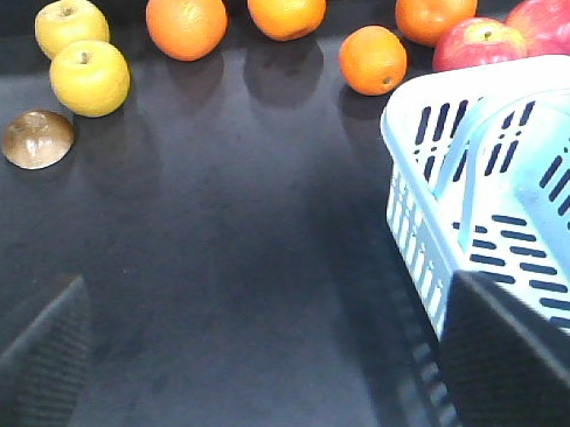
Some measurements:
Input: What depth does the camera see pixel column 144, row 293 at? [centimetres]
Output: 50.8cm
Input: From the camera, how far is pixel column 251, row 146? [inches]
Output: 24.0in
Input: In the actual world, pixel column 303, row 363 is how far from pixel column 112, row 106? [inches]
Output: 13.2in
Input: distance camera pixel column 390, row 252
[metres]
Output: 0.539m
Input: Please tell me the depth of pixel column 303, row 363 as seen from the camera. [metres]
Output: 0.478m
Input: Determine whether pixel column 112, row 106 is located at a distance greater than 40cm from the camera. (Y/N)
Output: Y
